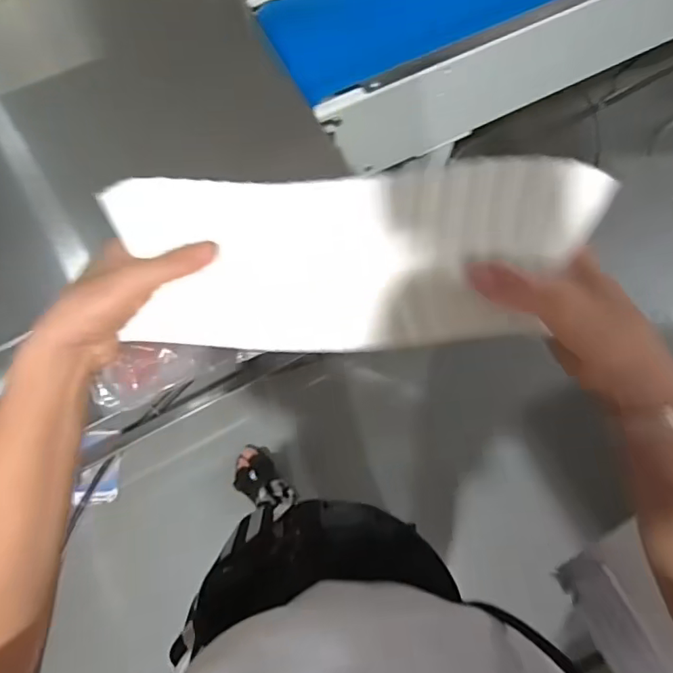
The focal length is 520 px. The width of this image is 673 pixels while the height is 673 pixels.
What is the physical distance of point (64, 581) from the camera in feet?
4.13

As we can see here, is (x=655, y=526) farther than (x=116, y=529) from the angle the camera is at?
No

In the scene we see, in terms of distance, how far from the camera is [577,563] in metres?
0.48

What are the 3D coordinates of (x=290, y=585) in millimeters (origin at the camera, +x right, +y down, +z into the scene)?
(-43, 231, 480)

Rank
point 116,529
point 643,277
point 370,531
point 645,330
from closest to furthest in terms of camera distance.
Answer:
point 645,330, point 370,531, point 116,529, point 643,277

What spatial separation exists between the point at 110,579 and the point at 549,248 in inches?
54.66

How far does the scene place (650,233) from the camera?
64.18 inches

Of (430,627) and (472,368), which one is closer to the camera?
(430,627)

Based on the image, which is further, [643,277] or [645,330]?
[643,277]

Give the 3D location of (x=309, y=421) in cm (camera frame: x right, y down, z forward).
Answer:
(-7.5, 23.9, 145.1)

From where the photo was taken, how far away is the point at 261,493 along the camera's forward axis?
1261 mm

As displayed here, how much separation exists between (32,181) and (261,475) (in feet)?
2.61

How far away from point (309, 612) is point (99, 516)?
1.22 m

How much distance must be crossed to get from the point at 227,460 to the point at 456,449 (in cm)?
66.5

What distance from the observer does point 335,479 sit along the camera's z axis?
4.814ft

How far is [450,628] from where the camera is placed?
283 millimetres

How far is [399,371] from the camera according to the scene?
155.6 cm

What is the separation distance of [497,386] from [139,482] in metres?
1.02

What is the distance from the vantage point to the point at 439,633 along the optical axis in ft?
0.92

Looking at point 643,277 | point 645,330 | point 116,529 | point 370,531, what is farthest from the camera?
point 643,277

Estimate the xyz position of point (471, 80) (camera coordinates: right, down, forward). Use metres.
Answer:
(0.250, -0.473, 0.957)

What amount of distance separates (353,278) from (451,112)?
0.79 metres

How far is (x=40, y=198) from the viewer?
83.4cm
